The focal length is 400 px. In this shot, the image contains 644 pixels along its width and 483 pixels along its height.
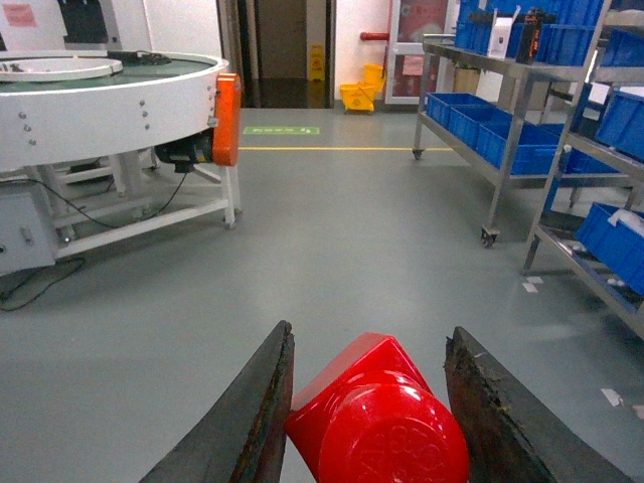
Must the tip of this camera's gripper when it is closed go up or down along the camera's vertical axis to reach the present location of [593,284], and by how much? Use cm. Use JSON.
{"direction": "down", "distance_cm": 10.4}

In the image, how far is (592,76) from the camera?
59.52 inches

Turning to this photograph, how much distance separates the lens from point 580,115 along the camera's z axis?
158.5 centimetres

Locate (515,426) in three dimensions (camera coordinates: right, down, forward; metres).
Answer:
(0.032, 0.030, 0.068)

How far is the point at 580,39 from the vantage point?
1838mm

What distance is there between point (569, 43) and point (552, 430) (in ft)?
7.790

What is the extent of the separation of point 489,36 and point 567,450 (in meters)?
2.742

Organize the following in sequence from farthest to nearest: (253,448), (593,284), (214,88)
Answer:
(214,88) → (593,284) → (253,448)

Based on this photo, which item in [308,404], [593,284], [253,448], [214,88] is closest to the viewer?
[253,448]

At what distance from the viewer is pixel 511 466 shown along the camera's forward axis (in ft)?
0.227

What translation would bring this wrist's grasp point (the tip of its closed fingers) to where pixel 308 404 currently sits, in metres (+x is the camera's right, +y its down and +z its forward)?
(-0.013, 0.010, -0.016)

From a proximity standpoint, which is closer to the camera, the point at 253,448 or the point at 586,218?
the point at 253,448

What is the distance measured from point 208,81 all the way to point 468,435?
2.044 m

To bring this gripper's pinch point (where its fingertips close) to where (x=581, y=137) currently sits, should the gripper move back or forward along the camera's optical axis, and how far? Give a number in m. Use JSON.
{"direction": "forward", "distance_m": 1.468}

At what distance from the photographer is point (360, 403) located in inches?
2.98

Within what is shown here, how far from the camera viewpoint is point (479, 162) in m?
2.252

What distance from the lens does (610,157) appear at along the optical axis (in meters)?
1.402

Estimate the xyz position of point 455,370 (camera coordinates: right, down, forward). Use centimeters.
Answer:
(2.8, 2.7, 8.9)

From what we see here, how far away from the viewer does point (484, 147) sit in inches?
89.47

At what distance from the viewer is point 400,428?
71 millimetres

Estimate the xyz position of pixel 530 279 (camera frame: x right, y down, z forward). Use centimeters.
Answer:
(98.7, 14.1, 194.9)

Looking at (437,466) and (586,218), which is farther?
(586,218)

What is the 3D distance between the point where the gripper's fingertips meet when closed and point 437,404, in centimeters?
2.7

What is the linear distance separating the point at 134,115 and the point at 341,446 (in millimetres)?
1758

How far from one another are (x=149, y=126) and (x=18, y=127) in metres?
0.424

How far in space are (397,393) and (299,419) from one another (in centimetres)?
2.3

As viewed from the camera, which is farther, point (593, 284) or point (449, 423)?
point (593, 284)
